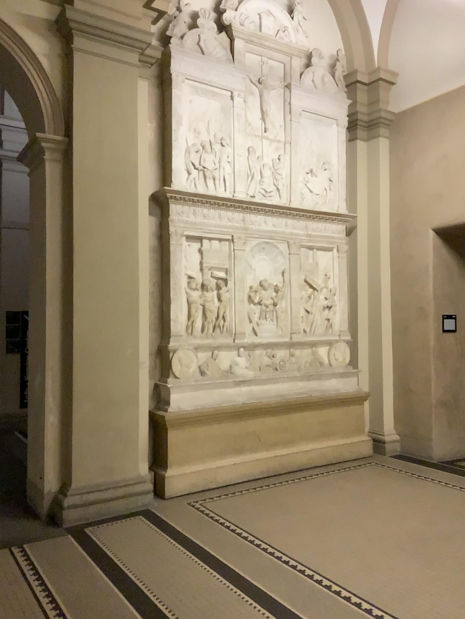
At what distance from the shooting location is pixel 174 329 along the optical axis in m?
4.96

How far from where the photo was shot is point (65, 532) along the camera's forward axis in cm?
396

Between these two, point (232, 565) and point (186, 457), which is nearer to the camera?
point (232, 565)

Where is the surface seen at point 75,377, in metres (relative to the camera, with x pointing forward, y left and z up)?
(4.34, 1.31, -0.62)

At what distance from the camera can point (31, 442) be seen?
14.3 ft

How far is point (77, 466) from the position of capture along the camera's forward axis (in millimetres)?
4293

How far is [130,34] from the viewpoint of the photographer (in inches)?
180

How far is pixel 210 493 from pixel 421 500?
1.87 meters

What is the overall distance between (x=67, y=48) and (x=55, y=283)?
199cm

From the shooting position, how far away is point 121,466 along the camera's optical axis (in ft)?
14.8

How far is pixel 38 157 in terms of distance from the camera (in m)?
4.44

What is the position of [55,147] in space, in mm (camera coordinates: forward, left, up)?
(4406, 1496, 1323)

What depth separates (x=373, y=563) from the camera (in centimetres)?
341

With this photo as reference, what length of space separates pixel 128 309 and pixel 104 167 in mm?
1264

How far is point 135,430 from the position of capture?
4.60 meters

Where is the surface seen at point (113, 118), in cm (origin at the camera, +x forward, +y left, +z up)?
(458, 104, 163)

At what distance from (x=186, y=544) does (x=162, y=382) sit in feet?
5.27

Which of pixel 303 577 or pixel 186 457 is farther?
pixel 186 457

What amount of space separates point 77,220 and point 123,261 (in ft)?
1.71

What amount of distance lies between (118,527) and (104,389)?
1.11m
